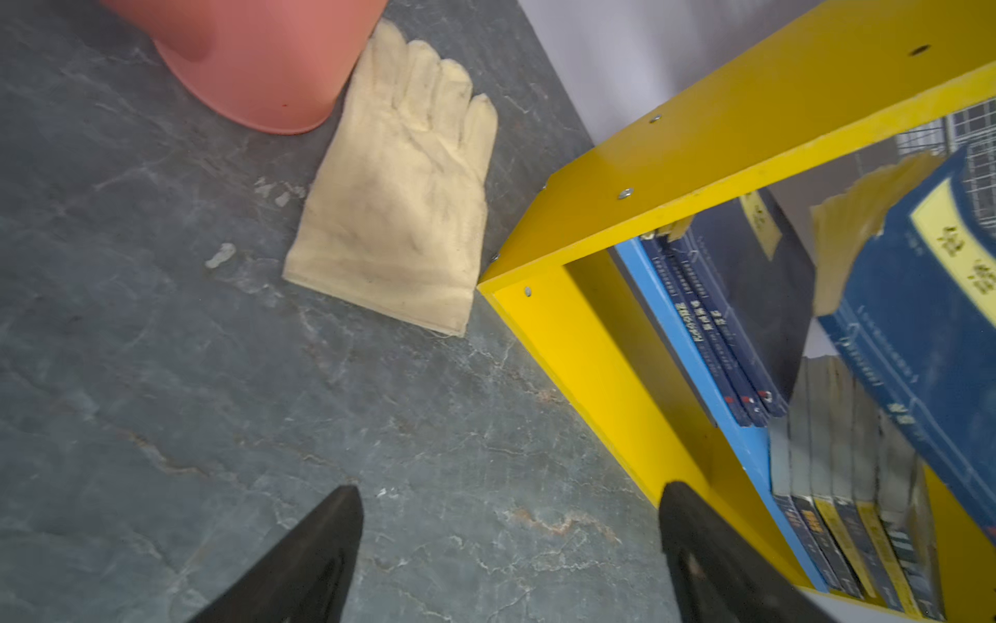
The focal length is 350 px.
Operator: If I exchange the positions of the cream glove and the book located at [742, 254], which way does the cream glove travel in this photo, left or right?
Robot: right
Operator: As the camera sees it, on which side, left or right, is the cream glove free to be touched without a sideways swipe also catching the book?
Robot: left
